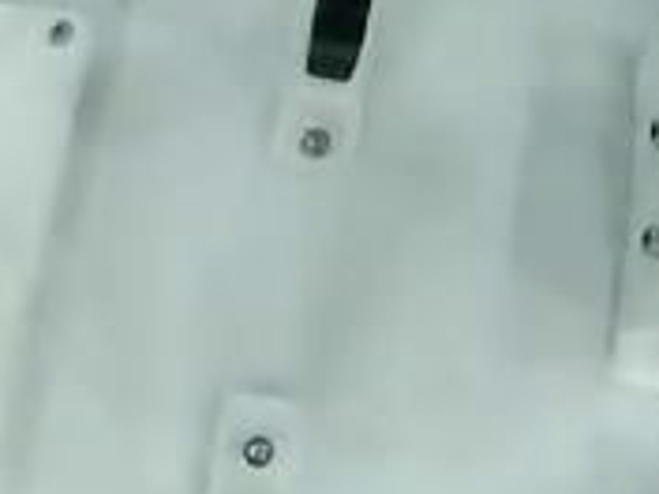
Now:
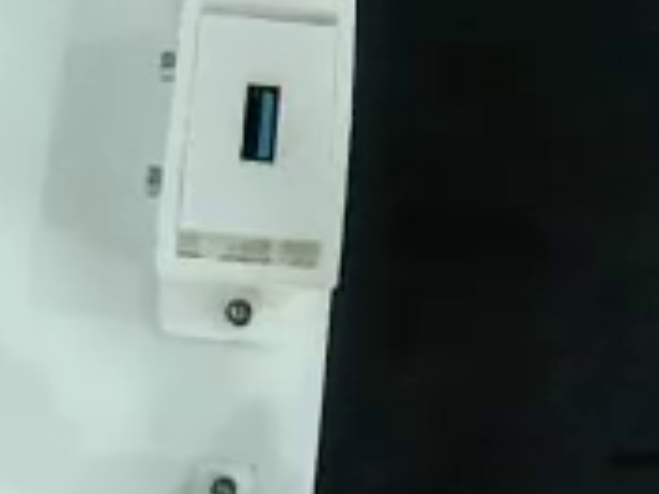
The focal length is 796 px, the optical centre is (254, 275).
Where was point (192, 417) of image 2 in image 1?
[626, 463]
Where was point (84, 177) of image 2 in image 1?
[550, 225]
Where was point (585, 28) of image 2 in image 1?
out of view
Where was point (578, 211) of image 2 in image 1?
out of view
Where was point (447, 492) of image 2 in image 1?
out of view
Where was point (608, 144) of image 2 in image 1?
out of view
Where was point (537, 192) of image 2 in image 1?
out of view
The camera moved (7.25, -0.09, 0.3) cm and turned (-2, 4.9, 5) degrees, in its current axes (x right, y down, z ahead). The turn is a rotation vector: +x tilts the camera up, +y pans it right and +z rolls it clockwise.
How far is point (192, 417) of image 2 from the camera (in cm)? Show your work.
Same point in image 1: (626, 463)
Lens distortion: too large to triangulate
Depth by eye ≈ 13.9 cm
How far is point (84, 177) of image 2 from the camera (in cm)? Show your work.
Same point in image 1: (550, 225)
Lens distortion: too large to triangulate
Depth by eye ≈ 14.1 cm
